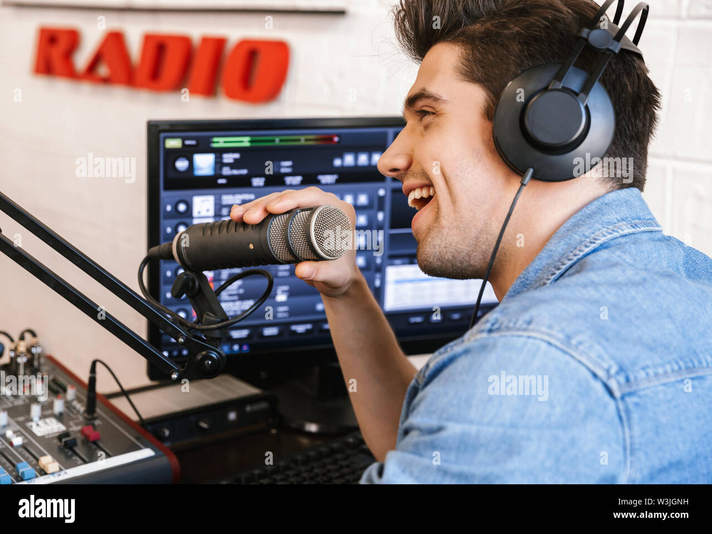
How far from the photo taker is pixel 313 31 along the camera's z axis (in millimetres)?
1622

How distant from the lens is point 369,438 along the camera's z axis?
1.04 m

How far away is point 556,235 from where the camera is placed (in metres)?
0.72

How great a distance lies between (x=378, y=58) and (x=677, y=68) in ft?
1.97

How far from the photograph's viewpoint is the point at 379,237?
4.09ft

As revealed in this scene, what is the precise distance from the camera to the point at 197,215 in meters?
1.14

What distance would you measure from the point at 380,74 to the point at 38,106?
1.50 m

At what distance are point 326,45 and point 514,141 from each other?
98 centimetres

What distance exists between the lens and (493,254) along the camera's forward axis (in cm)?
75

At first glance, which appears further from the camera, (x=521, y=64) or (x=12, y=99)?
(x=12, y=99)

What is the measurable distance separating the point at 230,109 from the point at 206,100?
0.32 ft

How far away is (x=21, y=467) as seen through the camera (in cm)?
84

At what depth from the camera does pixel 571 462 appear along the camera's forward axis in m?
0.50

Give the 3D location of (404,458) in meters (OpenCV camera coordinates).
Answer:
(0.04, 0.14, 0.53)

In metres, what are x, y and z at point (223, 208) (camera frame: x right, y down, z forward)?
(-0.21, -0.09, 1.15)

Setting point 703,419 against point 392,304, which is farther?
point 392,304

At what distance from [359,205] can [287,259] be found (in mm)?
503

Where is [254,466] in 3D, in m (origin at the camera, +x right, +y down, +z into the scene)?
(-0.15, 0.30, 1.09)

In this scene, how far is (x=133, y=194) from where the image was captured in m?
2.17

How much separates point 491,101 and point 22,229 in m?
2.26
